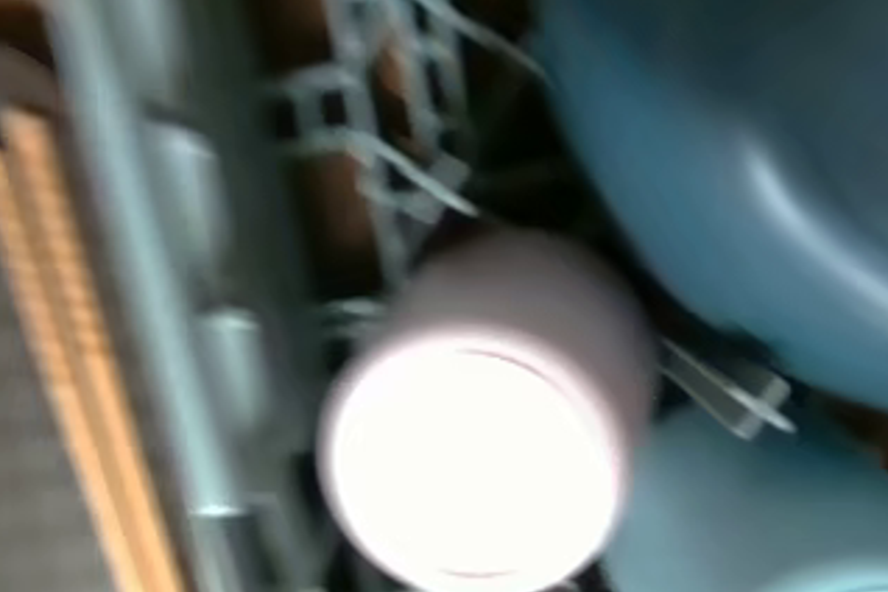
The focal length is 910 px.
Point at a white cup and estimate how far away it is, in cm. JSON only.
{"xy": [487, 411], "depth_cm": 16.0}
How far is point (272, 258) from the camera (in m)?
0.232
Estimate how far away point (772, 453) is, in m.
0.190
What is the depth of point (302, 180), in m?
0.255
